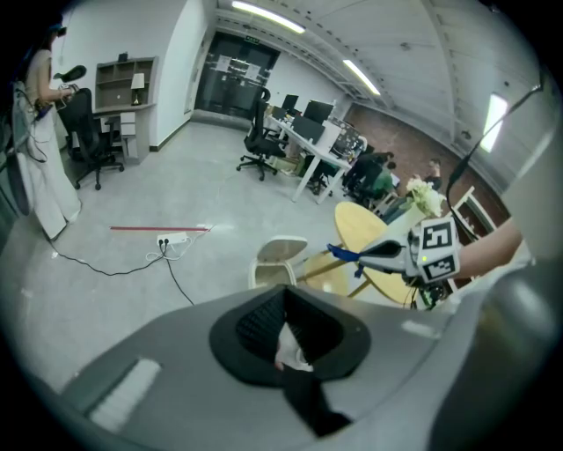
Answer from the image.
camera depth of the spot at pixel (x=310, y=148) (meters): 1.45
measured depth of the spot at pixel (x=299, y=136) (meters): 1.64
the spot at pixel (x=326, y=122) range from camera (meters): 1.27
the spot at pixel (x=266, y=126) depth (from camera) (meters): 2.81
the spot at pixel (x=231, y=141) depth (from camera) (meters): 2.57
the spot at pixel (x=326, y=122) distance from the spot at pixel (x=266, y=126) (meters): 2.10
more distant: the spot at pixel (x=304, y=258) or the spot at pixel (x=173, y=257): spot at pixel (x=304, y=258)
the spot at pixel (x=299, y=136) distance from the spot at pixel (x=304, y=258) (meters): 1.57
